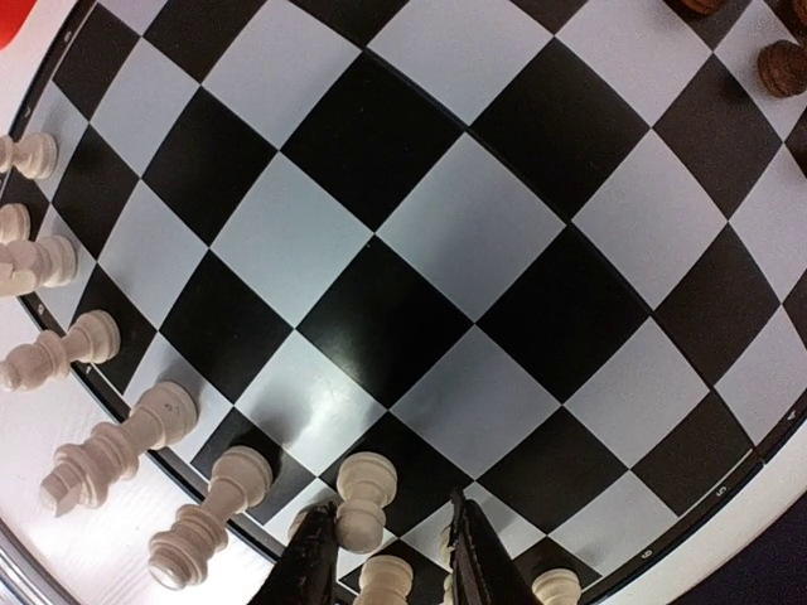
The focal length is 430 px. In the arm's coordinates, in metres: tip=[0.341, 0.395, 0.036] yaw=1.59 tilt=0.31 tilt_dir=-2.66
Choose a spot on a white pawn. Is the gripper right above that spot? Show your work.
White pawn: at (363, 494)
Going straight down, the gripper lands at: (392, 520)
Gap right in the picture ~ -0.008 m
Gap up in the picture ~ 0.003 m
Picture right, in the arm's axes = (cos(yaw), sin(yaw)) = (cos(1.59), sin(1.59)) = (-0.019, 1.000)
Picture up, in the arm's axes = (-sin(yaw), cos(yaw)) = (-1.000, -0.019)
Move = gap right * picture right + gap up * picture up = -0.008 * (-0.019, 1.000) + 0.003 * (-1.000, -0.019) = (-0.003, -0.008) m
Target = tip + move = (0.341, 0.395) + (-0.003, -0.008) = (0.338, 0.387) m
Distance to move = sqrt((-0.003)**2 + (-0.008)**2) = 0.009 m
Lined up (within 0.02 m)? 0.009 < 0.02, so yes
